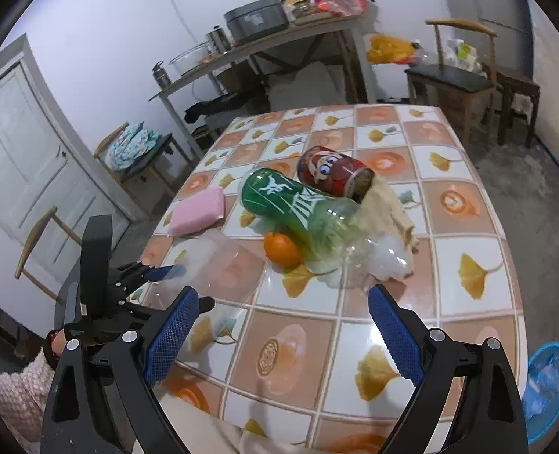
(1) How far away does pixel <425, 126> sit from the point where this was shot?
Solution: 320 millimetres
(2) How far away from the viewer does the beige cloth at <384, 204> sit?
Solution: 215 millimetres
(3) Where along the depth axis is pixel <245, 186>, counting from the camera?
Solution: 276 millimetres
